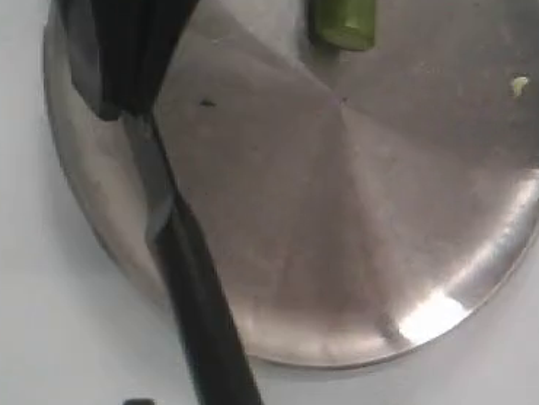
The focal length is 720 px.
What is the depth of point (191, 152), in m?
0.312
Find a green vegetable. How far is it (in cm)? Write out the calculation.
Location: (341, 10)
Edges: (306, 16), (375, 16)
Span in pixels = 375 - 306 = 69 px
Real span: about 3.1 cm
Depth = focal length * real span / span in pixels = 720 * 3.1 / 69 = 32.3 cm
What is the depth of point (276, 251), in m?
0.325
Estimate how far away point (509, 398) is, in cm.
39.9
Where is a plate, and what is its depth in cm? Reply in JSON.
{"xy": [367, 169], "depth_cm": 33.6}
